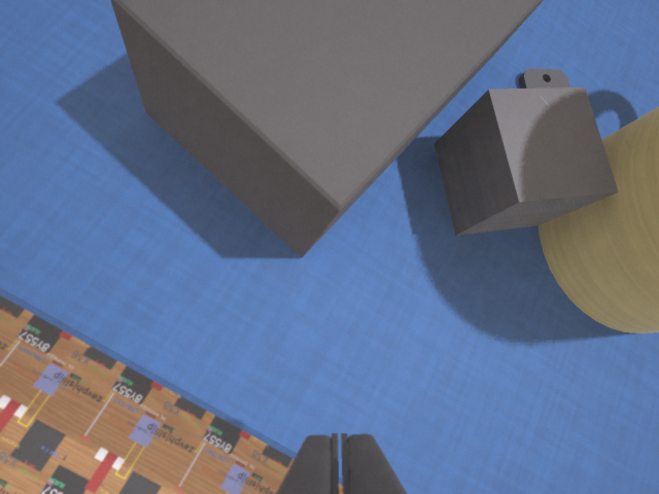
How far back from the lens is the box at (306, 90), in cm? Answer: Maybe 10.1 centimeters.
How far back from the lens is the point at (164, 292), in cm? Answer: Maybe 13.1 centimeters.
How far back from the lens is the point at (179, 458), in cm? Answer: Maybe 73.6 centimeters.
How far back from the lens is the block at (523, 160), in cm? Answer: Maybe 12.8 centimeters.
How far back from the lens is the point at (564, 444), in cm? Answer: Maybe 14.9 centimeters.
